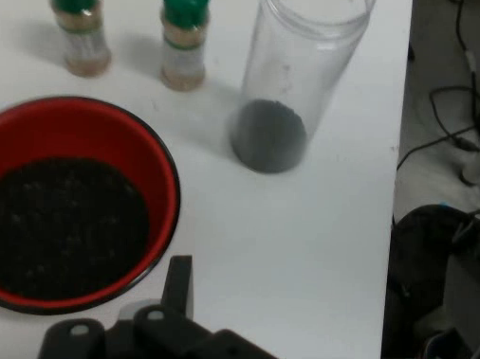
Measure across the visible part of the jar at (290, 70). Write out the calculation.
True size ≈ 5.8 cm
Endpoints: (247, 60), (337, 81)
Apparent size = √((337 - 247)² + (81 - 60)²) = 92 px
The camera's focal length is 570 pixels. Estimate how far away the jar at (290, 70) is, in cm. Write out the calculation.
Distance = focal length · true size / apparent size = 570 · 5.8 / 92 = 35.9 cm
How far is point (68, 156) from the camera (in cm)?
43.5
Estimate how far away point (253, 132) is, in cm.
41.7
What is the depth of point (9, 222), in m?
0.39
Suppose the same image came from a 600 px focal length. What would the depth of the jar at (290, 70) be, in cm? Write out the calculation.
Distance = focal length · true size / apparent size = 600 · 5.8 / 92 = 37.8 cm
